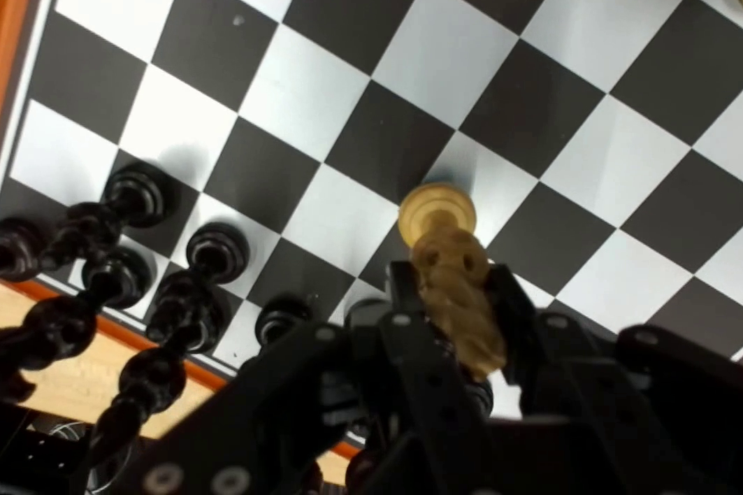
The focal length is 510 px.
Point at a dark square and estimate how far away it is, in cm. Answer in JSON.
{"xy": [536, 104], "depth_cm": 19.3}
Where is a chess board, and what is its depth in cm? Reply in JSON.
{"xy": [601, 105], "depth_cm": 19.1}
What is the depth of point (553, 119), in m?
0.195
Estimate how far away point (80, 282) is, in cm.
25.5
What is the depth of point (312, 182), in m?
0.216
